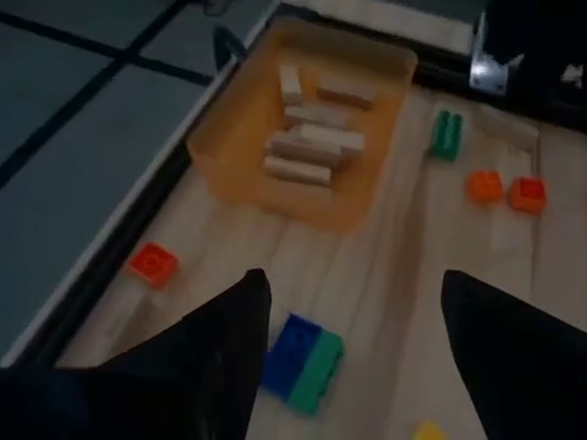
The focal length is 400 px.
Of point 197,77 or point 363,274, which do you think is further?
point 197,77

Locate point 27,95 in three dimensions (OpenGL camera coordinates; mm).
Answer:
(-1073, 503, -1686)

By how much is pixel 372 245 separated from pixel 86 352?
0.276 metres

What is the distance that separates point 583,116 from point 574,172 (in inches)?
3.49

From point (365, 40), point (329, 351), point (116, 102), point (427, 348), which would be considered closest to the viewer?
point (329, 351)

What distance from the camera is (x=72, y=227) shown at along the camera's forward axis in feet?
4.459

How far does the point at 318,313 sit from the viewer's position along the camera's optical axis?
0.366 meters

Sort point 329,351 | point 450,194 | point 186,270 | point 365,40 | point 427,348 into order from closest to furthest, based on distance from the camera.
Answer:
point 329,351 < point 427,348 < point 186,270 < point 450,194 < point 365,40

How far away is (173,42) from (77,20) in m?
0.484

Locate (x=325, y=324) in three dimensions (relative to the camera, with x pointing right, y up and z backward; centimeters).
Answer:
(3.0, -9.6, -36.1)

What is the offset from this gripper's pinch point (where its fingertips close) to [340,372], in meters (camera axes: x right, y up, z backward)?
(0.022, -0.112, -0.230)

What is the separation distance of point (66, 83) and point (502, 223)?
1854mm

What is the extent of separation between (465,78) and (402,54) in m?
0.107

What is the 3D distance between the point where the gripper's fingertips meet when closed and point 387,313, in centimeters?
27.6

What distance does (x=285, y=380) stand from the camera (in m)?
0.311

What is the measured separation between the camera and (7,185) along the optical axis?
1.450 metres

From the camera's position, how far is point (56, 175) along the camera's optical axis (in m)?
1.476

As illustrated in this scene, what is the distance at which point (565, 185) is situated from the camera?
455mm

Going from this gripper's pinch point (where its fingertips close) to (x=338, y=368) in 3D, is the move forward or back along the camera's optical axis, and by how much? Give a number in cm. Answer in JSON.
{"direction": "forward", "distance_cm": 23.1}

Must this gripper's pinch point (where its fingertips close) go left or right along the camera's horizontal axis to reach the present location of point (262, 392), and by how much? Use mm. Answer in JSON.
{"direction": "left", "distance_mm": 44}

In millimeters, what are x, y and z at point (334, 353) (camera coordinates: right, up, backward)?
(33, -108, -316)

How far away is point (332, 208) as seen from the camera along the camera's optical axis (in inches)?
15.26

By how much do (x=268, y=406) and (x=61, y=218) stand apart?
130.4 centimetres

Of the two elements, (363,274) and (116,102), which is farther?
(116,102)

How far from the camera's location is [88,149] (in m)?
1.542

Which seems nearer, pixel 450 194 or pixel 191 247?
pixel 191 247

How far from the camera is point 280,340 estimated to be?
329 mm
